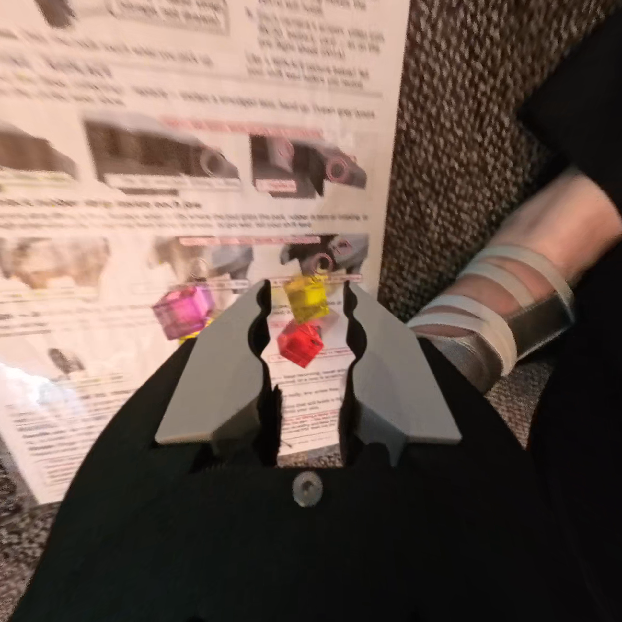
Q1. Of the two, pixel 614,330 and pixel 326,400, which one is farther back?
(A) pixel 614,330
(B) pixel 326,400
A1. (B)

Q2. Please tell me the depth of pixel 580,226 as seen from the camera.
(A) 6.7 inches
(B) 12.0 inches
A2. (A)

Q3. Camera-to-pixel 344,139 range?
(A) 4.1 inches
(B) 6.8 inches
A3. (B)

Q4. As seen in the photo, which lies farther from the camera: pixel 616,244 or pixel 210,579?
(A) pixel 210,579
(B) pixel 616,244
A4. (B)

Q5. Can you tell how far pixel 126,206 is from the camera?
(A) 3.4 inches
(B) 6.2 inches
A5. (B)

